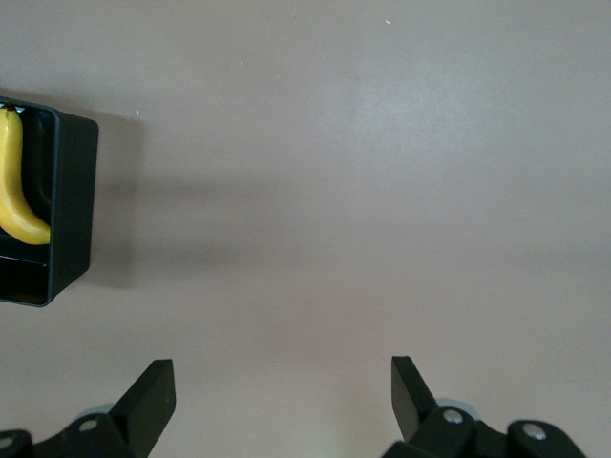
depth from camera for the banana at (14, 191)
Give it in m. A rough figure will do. The banana at (14, 191) has a depth from the camera of 0.48 m.
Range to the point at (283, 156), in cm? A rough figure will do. The depth of the point at (283, 156) is 51 cm.
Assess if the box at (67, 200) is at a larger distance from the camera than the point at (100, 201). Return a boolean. False
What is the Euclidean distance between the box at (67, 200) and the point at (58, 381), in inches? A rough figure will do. The actual distance between the box at (67, 200) and the point at (58, 381) is close to 13 in.
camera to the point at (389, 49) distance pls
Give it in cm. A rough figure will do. Looking through the camera, the point at (389, 49) is about 48 cm away.
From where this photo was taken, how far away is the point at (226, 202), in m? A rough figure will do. From the viewpoint of this photo, the point at (226, 202) is 0.53 m away.
